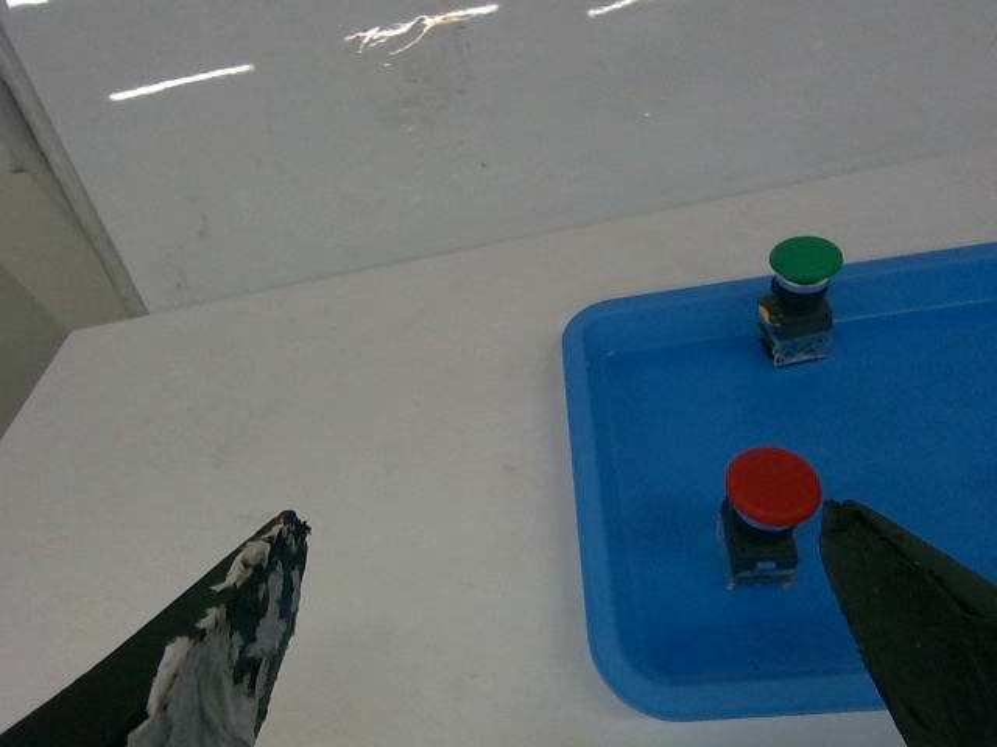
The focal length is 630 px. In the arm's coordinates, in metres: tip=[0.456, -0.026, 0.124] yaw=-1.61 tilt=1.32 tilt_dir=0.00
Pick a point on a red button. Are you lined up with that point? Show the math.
Red button: pixel (773, 511)
Where the gripper would land if lowered straight down: below the image
Offset right in the image ≈ 0.072 m
Offset up in the image ≈ 0.086 m
Image right, in the arm's axes = (cos(yaw), sin(yaw)) = (cos(-1.61), sin(-1.61)) = (-0.039, -0.999)
Image up, in the arm's axes = (-sin(yaw), cos(yaw)) = (0.999, -0.039)
Move = offset right × image right + offset up × image up = 0.072 × (-0.039, -0.999) + 0.086 × (0.999, -0.039) = (0.083, -0.075) m
Goal = tip + move = (0.456, -0.026) + (0.083, -0.075) = (0.539, -0.101) m
Length of the move = √(0.083² + (-0.075)²) = 0.112 m
Lined up (within 0.02 m)? 0.112 ≥ 0.02, so no
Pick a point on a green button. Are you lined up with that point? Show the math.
Green button: pixel (804, 294)
Where the gripper would land if lowered straight down: below the image
Offset right in the image ≈ 0.131 m
Offset up in the image ≈ 0.228 m
Image right, in the arm's axes = (cos(yaw), sin(yaw)) = (cos(-1.61), sin(-1.61)) = (-0.039, -0.999)
Image up, in the arm's axes = (-sin(yaw), cos(yaw)) = (0.999, -0.039)
Move = offset right × image right + offset up × image up = 0.131 × (-0.039, -0.999) + 0.228 × (0.999, -0.039) = (0.223, -0.140) m
Goal = tip + move = (0.456, -0.026) + (0.223, -0.140) = (0.679, -0.166) m
Length of the move = √(0.223² + (-0.140)²) = 0.263 m
Lined up (within 0.02 m)? 0.263 ≥ 0.02, so no
